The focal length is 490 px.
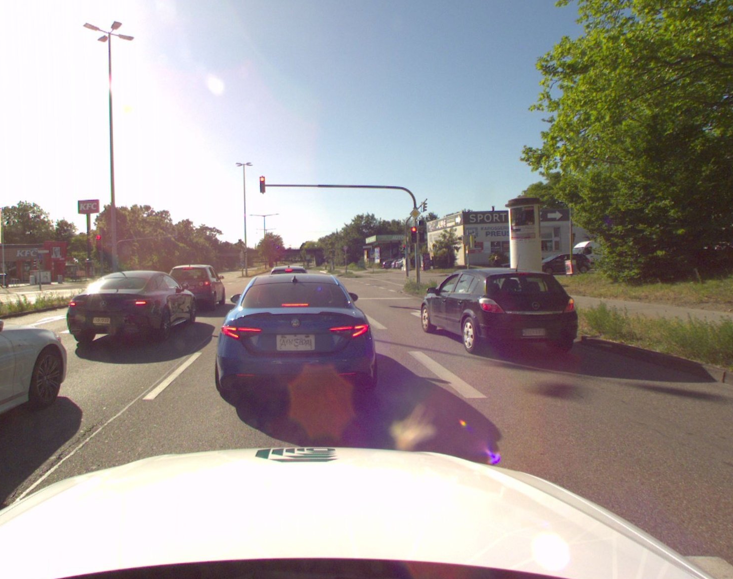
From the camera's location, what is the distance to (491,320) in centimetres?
825

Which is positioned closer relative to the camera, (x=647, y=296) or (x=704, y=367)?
(x=704, y=367)

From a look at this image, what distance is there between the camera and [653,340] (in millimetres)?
8520

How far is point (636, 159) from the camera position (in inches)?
630

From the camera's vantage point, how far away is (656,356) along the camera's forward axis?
824cm

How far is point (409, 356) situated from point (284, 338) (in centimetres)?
348

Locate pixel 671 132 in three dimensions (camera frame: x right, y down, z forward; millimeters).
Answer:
(8179, -4309, 14793)

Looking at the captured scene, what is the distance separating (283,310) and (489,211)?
55506 mm

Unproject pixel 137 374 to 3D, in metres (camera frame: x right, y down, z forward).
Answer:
(-3.26, 1.19, 6.49)

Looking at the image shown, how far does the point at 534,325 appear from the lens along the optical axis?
8137 mm

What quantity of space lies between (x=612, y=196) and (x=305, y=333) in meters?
15.3

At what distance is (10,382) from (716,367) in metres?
8.43

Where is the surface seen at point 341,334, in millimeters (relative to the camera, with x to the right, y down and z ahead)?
(-314, 461, 5222)

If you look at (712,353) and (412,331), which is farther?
(412,331)

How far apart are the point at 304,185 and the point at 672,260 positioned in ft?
51.3

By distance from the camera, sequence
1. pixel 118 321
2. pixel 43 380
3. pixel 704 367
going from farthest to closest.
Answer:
pixel 118 321 → pixel 704 367 → pixel 43 380

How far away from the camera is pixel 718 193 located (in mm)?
15147

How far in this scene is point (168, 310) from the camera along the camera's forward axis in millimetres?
9703

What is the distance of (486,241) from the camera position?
191 feet

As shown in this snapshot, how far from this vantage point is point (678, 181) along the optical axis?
1444 cm

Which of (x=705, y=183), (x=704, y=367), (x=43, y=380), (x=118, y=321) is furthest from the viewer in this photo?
(x=705, y=183)

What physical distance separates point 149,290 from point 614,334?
866 cm
